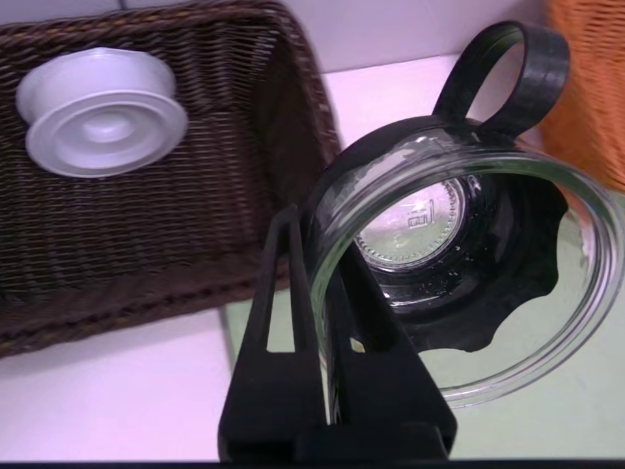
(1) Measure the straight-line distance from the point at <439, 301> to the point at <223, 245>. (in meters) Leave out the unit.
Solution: 0.23
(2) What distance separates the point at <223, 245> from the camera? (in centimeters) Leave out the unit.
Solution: 34
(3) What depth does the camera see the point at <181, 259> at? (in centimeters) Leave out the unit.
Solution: 33
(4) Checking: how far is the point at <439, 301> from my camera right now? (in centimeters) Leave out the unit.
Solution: 14
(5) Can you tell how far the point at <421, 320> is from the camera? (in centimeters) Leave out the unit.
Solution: 14
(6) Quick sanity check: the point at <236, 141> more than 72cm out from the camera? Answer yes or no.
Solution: No
